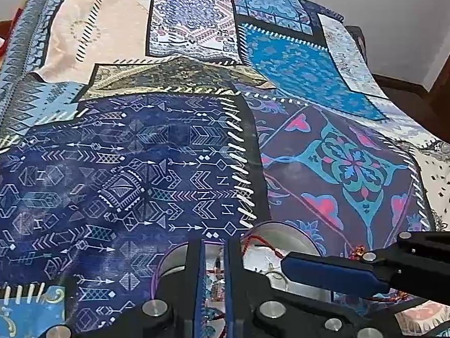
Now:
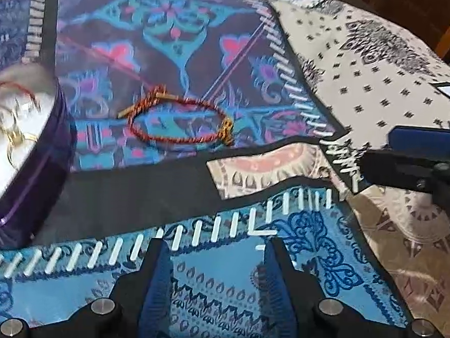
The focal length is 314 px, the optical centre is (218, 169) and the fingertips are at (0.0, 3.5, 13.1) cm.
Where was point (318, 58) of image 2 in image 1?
[444, 214]
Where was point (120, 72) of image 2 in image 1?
[328, 228]
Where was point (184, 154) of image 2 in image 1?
[381, 308]
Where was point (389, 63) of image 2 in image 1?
out of view
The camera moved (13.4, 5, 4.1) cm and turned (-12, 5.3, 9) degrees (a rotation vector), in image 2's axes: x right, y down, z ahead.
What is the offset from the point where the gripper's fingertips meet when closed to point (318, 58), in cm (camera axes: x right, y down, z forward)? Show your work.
In image 1: (444, 214)
Lens distortion: too large to triangulate
Depth by eye ≈ 26.1 cm
Right of the camera ≈ 9.0 cm
Down from the camera ≈ -9.9 cm
Offset = (right, down, depth) − fingertips = (9.0, -9.9, 26.1) − (0.0, 3.5, 13.1) = (9.0, -13.4, 13.0) cm
Between the fingers? no
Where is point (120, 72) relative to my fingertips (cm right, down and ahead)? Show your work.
In image 1: (328, 228)
Lens distortion: too large to triangulate
Depth by eye ≈ 20.0 cm
Right of the camera ≈ -6.7 cm
Down from the camera ≈ -6.6 cm
Offset = (right, down, depth) − fingertips = (-6.7, -6.6, 20.0) − (0.0, 3.5, 13.1) = (-6.7, -10.1, 6.9) cm
Between the fingers? no
